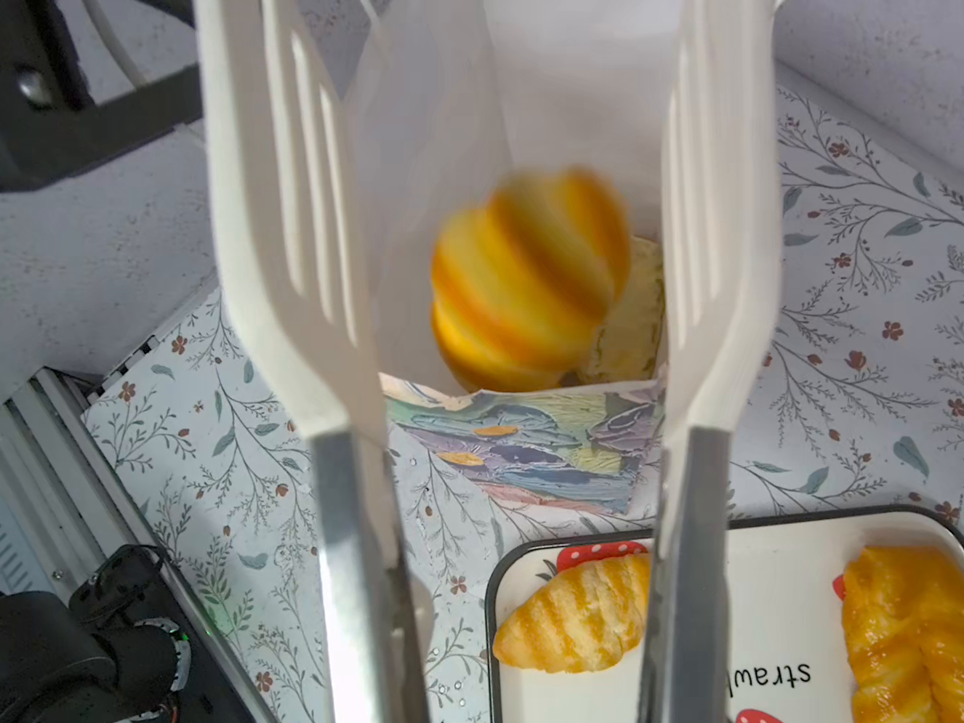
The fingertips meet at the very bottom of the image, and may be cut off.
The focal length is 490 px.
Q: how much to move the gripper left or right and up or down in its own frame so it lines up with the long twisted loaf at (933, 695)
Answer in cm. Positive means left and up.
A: -26.1, -20.4
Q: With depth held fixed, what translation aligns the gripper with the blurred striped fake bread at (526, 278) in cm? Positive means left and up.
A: 0.2, 5.5
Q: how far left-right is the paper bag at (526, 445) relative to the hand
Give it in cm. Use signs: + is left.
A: 0.3
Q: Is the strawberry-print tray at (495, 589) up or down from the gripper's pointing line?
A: down
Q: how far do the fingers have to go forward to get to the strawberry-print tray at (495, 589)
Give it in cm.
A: 22.2
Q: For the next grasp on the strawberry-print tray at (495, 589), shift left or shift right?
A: left
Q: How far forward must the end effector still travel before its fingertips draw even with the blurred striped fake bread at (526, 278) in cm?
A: 10.1
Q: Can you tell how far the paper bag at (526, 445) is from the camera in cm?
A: 21.8
